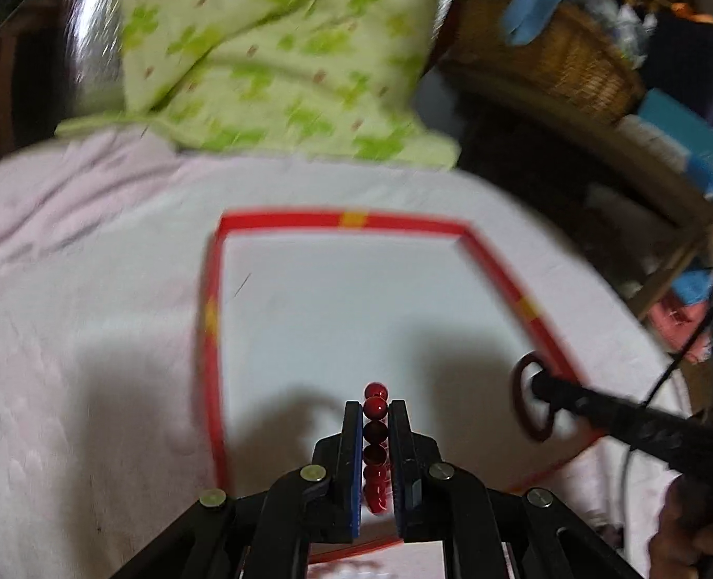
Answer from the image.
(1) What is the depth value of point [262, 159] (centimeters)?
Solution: 46.1 cm
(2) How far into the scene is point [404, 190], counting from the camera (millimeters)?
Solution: 465 mm
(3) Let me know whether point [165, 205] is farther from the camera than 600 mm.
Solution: nope
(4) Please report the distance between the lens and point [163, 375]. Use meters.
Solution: 0.176 m
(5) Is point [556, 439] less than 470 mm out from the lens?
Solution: yep
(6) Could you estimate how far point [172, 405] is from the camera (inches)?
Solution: 6.4 in
